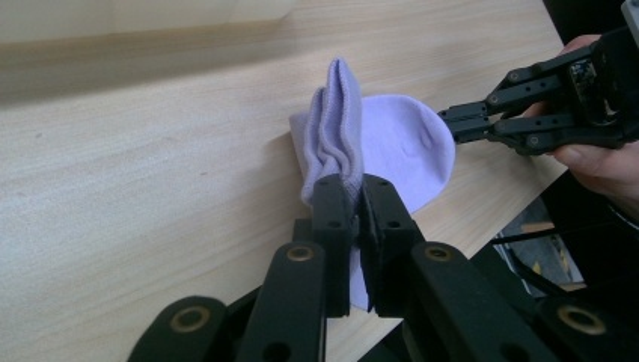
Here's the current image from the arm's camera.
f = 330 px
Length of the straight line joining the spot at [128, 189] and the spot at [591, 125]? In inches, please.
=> 10.3
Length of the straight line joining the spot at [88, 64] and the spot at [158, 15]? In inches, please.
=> 1.5
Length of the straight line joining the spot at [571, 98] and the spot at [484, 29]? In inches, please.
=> 6.7
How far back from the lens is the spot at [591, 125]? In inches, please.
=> 7.9
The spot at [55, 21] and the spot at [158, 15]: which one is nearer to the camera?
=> spot at [55, 21]
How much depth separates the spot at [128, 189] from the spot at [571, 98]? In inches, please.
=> 2.8
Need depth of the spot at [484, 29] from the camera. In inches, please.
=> 13.5
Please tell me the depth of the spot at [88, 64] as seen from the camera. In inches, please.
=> 5.7
